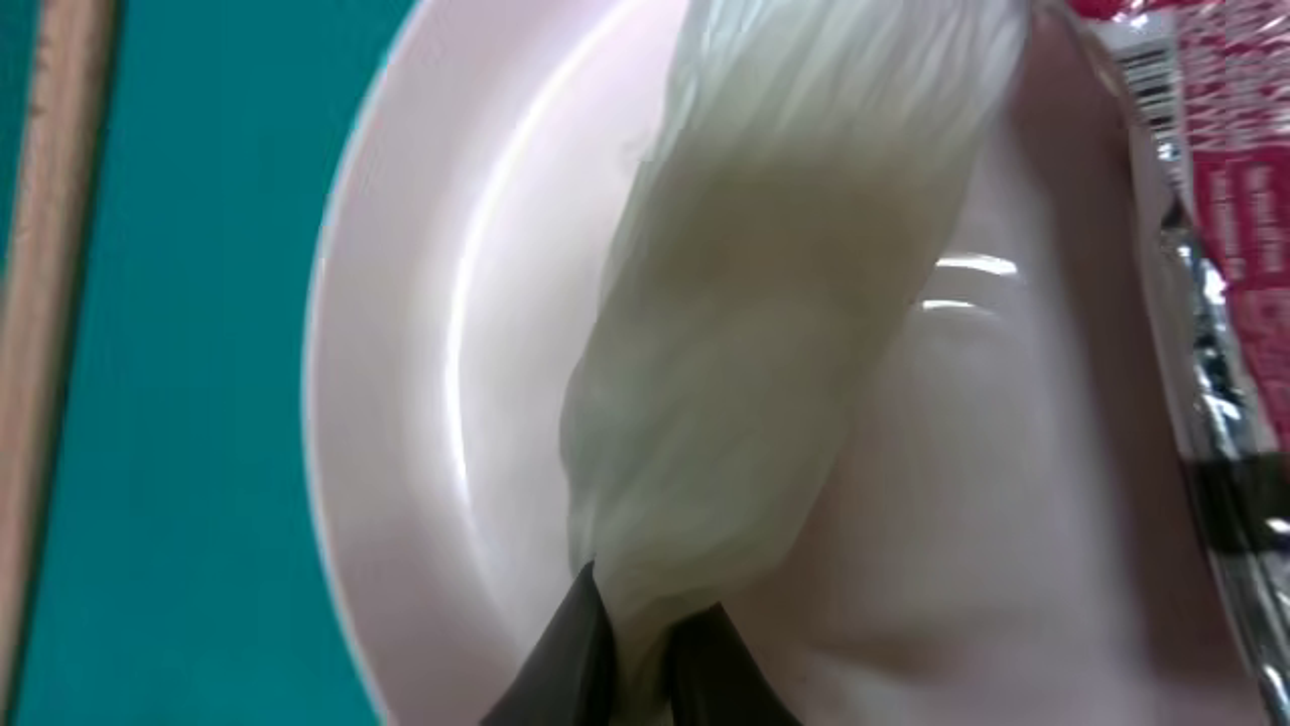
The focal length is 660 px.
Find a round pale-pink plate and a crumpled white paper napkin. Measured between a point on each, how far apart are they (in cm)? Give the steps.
Round pale-pink plate: pixel (464, 404), depth ≈ 10.8 cm
Crumpled white paper napkin: pixel (785, 303), depth ≈ 9.9 cm
Difference in the image plane ≈ 5.3 cm
Depth difference = 10.8 − 9.9 = 0.9 cm
Straight-line distance = √(difference in the image plane² + depth difference²) = √(5.3² + 0.9²) = 5.4 cm
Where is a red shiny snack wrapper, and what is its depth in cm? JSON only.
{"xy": [1230, 240], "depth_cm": 7.3}
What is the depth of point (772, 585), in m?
0.104
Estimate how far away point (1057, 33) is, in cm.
8.3
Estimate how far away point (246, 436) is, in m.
0.132
